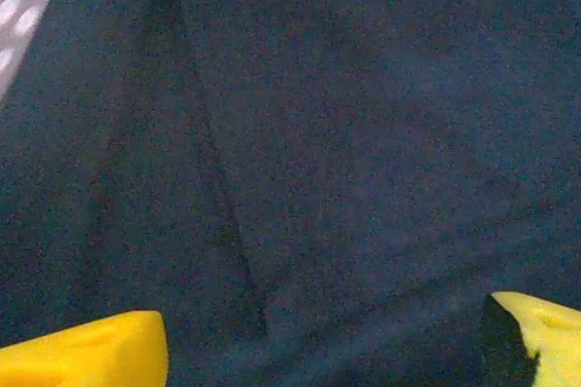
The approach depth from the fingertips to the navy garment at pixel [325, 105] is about 11.0 cm.
